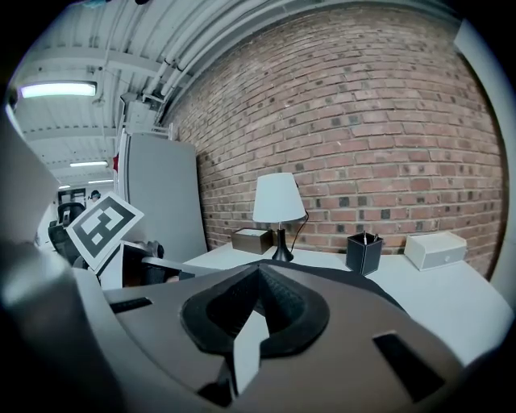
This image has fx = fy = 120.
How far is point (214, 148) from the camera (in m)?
0.872
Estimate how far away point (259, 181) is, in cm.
47.5
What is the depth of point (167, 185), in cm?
71.3
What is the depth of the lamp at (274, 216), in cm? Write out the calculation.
Real size ≈ 18.7 cm
Edges: (253, 216), (303, 216)
Size in the image = 303 - 253 = 50 px
Distance = focal length * real size / size in the image = 120 * 18.7 / 50 = 44.9 cm
